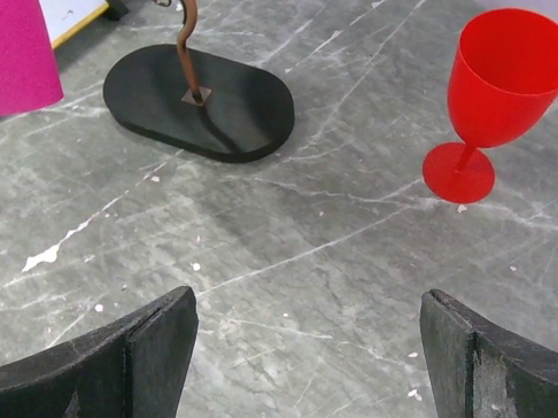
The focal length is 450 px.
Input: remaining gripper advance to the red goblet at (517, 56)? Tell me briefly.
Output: Close to 25.9cm.
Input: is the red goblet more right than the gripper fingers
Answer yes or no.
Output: yes
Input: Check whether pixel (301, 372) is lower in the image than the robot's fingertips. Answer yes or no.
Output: Yes.
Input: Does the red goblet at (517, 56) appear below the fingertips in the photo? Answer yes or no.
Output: No.
